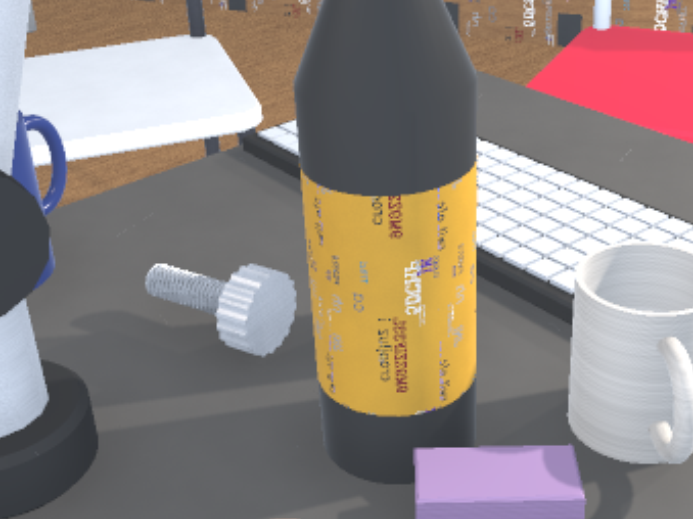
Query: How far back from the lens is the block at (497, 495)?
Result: ~462 mm.
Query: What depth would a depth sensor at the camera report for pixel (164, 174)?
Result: ~831 mm.
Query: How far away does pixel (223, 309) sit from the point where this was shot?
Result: ~593 mm.
